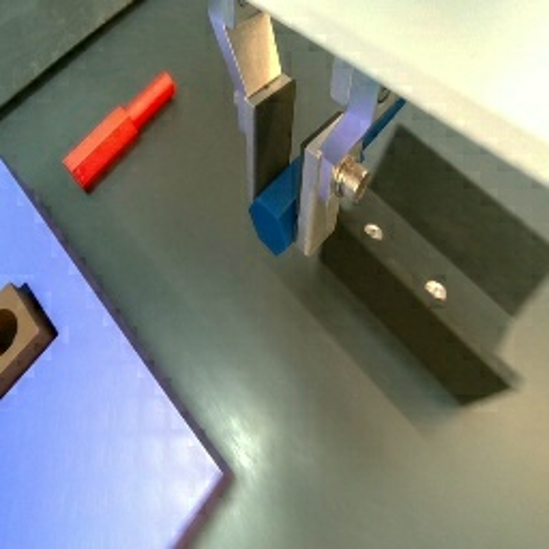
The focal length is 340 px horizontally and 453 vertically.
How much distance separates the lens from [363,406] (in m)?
0.21

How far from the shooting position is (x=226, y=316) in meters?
0.23

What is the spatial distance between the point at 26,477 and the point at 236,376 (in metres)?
0.11

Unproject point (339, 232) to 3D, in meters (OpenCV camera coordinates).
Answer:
(0.044, -0.020, 0.204)

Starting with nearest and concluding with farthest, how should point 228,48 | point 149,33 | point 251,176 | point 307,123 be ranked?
point 228,48
point 251,176
point 307,123
point 149,33

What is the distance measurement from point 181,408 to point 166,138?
0.596ft

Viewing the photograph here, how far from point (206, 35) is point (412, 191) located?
223 mm

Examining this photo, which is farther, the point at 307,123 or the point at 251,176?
the point at 307,123

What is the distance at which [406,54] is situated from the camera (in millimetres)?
66

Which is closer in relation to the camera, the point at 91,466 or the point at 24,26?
the point at 91,466

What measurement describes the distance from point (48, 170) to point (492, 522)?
0.36 metres

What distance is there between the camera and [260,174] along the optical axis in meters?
0.14

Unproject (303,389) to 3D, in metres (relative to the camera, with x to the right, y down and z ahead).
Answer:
(0.023, 0.054, 0.216)

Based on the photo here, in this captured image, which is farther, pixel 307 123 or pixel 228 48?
pixel 307 123

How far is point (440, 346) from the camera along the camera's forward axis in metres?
0.19

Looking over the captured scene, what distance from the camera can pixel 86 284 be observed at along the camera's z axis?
0.599ft

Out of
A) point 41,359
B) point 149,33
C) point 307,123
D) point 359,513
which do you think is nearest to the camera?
point 41,359

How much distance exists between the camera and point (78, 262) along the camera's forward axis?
203 mm

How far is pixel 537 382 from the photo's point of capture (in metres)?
0.21

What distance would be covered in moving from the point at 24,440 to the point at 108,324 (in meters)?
0.05

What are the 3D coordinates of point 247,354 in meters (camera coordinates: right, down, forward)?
(-0.013, 0.039, 0.223)

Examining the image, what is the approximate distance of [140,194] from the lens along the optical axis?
0.870ft
